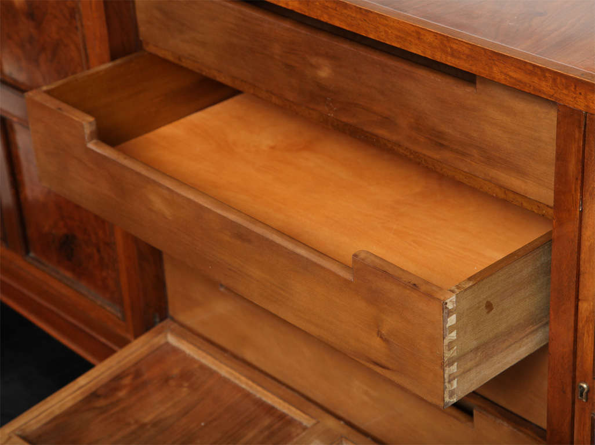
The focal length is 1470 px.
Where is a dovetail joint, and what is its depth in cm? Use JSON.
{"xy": [450, 351], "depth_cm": 167.3}
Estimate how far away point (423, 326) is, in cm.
166.9
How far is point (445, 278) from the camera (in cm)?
181.3
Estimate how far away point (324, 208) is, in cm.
198.0
